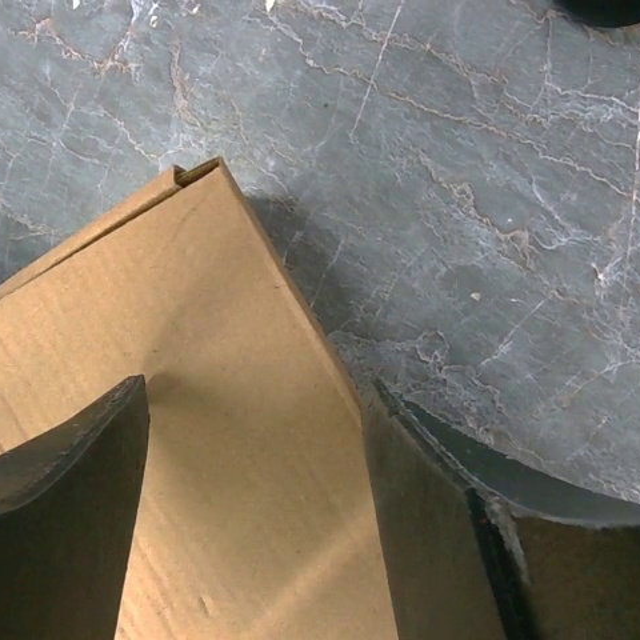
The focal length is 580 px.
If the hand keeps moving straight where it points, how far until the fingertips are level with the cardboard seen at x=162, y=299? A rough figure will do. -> 1 inch.
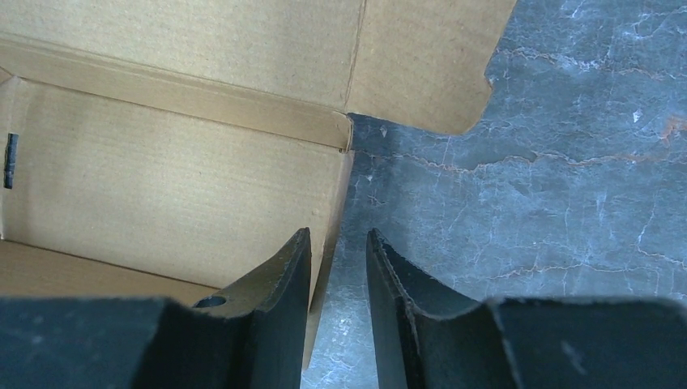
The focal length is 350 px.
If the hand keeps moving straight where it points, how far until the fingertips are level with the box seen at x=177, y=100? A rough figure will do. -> 2 inches.
